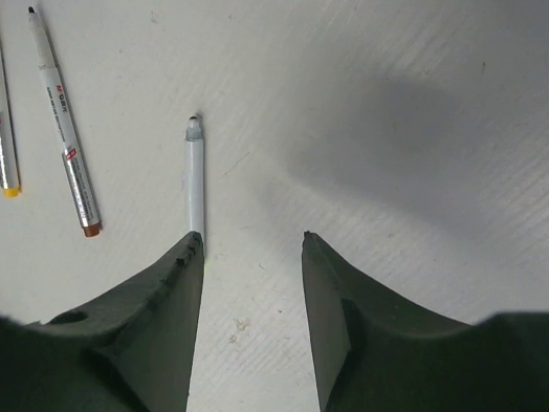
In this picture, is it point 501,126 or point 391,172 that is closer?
point 501,126

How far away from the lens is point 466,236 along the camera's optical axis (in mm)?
160

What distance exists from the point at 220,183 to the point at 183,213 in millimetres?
31

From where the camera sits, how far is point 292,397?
22.8 cm

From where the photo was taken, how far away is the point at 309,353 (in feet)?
0.70

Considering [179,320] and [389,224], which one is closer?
[179,320]

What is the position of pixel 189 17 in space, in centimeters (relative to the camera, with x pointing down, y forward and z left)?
(-8.4, 17.6, 3.8)

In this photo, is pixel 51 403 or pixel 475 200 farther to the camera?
pixel 475 200

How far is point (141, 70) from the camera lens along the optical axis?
19.7 cm

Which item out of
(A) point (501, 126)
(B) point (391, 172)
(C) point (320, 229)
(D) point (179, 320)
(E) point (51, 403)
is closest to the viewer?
(E) point (51, 403)

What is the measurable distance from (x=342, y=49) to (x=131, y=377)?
13.5 cm

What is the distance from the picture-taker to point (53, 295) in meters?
0.30

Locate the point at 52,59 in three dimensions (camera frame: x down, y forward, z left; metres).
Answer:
(-0.081, 0.217, 0.123)

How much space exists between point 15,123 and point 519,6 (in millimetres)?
273

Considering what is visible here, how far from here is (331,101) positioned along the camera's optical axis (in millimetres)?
163

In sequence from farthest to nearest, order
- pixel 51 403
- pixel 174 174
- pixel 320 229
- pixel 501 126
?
pixel 174 174 > pixel 320 229 > pixel 501 126 > pixel 51 403

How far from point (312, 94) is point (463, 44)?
57 mm

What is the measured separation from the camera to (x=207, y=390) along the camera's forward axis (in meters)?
0.26

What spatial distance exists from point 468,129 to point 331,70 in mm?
55

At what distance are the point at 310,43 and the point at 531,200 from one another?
9.9 centimetres

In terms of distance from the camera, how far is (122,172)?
226 millimetres

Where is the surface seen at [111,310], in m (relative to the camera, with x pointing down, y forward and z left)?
(0.020, 0.077, 0.031)

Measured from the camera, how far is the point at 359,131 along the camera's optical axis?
0.534ft
